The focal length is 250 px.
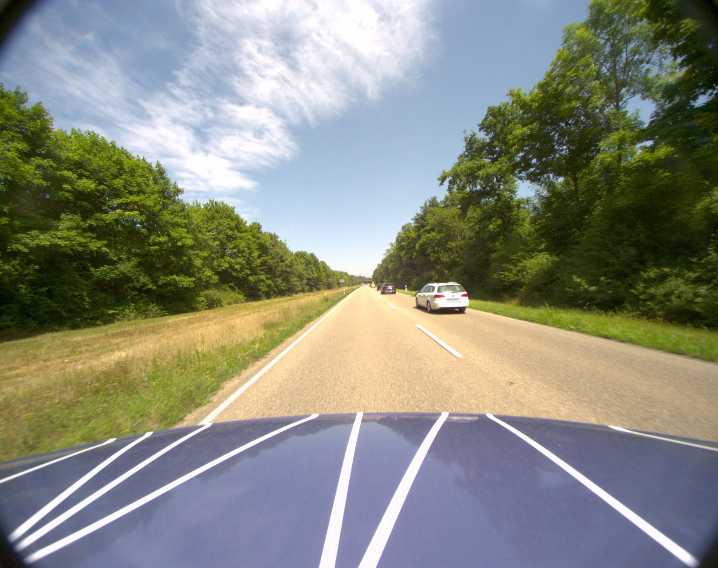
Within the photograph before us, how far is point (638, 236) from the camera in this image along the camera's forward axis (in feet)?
31.9

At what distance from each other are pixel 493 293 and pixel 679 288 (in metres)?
12.7

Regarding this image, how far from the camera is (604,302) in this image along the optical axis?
11.0 m

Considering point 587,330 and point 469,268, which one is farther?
point 469,268

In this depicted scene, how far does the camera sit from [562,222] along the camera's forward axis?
16.9 meters

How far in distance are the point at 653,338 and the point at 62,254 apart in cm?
2792

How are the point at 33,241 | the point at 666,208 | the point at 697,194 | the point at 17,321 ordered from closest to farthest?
the point at 697,194 → the point at 666,208 → the point at 33,241 → the point at 17,321

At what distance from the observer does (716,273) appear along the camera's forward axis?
6.96 meters

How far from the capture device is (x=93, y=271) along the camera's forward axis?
16322 millimetres

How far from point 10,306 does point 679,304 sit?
29840mm

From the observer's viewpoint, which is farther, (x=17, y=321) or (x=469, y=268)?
(x=469, y=268)

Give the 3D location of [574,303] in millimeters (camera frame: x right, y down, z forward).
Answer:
(10328, 799, 12170)

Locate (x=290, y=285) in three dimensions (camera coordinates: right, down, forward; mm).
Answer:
(-14318, -328, 51730)

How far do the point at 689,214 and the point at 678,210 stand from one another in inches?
55.2

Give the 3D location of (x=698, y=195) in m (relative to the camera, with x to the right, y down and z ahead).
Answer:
(11.15, -3.01, 8.32)

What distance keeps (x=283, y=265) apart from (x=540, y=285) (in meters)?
45.4

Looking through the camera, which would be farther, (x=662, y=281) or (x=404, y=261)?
(x=404, y=261)

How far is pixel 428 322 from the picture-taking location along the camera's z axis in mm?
10110

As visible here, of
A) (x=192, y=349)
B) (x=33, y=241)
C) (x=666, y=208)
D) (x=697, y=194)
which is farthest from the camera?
(x=33, y=241)

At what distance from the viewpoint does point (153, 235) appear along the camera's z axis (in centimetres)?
1906

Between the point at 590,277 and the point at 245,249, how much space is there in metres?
34.9

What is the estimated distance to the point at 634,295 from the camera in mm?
8799

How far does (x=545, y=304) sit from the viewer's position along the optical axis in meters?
13.5
